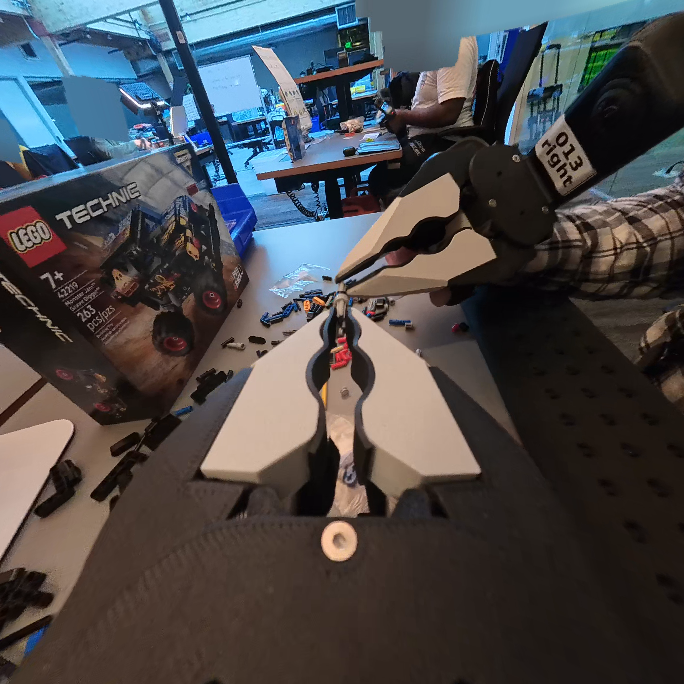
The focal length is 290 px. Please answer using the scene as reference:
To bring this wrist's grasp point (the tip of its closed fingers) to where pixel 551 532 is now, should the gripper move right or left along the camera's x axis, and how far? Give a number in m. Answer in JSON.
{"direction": "right", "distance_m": 0.039}

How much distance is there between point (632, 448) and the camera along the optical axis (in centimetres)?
17.3

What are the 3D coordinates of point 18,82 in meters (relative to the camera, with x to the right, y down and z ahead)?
(-5.383, -4.311, 4.773)

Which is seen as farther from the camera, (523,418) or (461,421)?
(523,418)

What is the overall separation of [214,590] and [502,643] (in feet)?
0.136

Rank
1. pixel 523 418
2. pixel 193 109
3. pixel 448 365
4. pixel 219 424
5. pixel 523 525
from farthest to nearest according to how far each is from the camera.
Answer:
pixel 193 109
pixel 448 365
pixel 523 418
pixel 219 424
pixel 523 525

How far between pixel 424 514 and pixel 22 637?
27.0cm

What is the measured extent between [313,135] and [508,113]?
1.859 meters

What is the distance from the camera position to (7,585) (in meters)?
0.183

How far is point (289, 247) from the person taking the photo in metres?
0.551

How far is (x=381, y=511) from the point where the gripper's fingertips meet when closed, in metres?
0.134

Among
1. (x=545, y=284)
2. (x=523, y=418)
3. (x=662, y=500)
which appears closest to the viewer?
(x=662, y=500)

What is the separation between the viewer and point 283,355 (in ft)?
0.331

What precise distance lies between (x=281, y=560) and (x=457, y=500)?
0.036 metres

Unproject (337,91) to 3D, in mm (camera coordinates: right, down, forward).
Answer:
(-38, -1976, 2260)

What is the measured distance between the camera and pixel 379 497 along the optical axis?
0.633 feet

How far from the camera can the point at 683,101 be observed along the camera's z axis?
11.6cm

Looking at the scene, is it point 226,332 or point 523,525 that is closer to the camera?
point 523,525

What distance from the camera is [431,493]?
0.060 metres

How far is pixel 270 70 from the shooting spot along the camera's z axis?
1639 millimetres

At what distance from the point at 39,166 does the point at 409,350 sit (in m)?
4.501

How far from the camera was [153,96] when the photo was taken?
2391 mm

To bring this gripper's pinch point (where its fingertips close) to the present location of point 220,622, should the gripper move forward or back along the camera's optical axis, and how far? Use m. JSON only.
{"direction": "back", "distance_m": 0.111}

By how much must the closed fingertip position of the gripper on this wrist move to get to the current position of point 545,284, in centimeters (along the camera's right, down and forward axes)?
(20.8, -4.3, 14.1)

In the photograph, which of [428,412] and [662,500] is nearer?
[428,412]

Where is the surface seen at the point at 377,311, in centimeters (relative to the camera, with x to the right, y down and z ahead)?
(4.3, -3.7, 35.1)

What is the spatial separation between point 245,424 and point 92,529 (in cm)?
23.6
